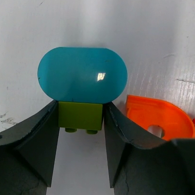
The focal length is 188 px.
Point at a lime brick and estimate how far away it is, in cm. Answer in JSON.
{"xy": [81, 115], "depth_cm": 12.8}
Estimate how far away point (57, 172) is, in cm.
17.0
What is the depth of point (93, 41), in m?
0.156
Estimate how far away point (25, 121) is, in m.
0.099
